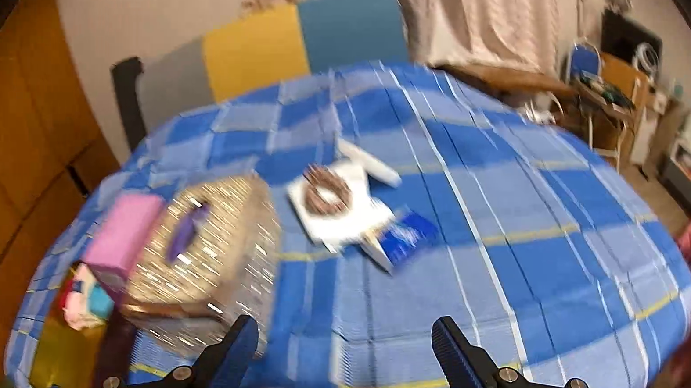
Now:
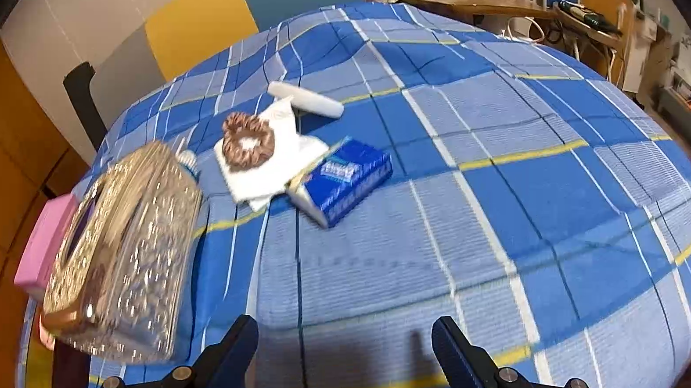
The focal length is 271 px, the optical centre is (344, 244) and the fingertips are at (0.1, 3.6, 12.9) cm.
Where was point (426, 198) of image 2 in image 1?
[458, 260]
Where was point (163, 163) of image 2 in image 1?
[261, 196]
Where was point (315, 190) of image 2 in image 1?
[387, 247]
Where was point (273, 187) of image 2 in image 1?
[350, 237]
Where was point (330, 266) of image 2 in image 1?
[392, 300]
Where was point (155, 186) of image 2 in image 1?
[257, 214]
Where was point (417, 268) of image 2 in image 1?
[451, 307]
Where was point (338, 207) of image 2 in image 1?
[401, 260]
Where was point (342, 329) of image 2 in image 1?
[401, 344]
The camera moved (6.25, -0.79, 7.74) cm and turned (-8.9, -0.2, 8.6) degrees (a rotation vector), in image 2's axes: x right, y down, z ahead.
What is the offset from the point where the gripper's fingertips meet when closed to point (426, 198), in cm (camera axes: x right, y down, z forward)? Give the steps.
In image 1: (458, 260)
Lens distortion: too large to triangulate
Depth: about 19.8 cm
Right of the camera: about 6.3 cm
Down from the camera: about -3.5 cm
Offset = (right, down, depth) - fingertips = (6.3, -3.5, 19.8) - (0.1, 3.6, 12.9) = (6.2, -7.1, 6.9) cm
Between the fingers? no
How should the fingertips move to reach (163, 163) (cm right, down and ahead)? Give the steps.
In image 1: (261, 196)
Lens distortion: too large to triangulate
Depth: about 18.2 cm
Right of the camera: about -15.2 cm
Down from the camera: about -6.8 cm
Offset = (right, down, depth) - fingertips = (-15.2, -6.8, 18.2) - (0.1, 3.6, 12.9) = (-15.3, -10.4, 5.3) cm
Between the fingers? no
